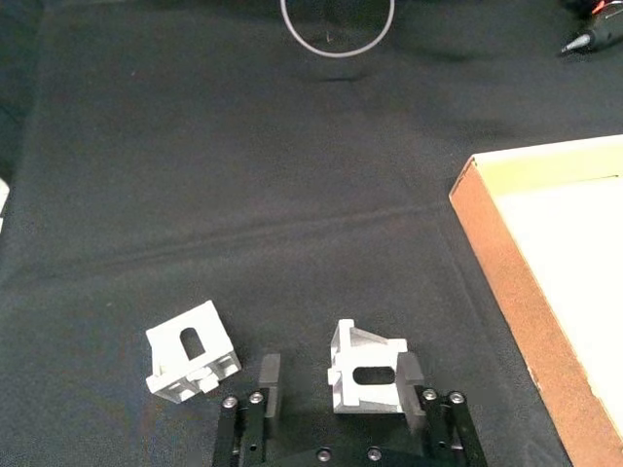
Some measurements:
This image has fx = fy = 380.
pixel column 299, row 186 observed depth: 9.8 in
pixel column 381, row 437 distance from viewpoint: 7.1 in
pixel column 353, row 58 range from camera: 12.5 in
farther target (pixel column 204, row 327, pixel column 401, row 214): Pixel column 401, row 214
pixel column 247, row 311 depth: 8.1 in
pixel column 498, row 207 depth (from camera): 8.1 in
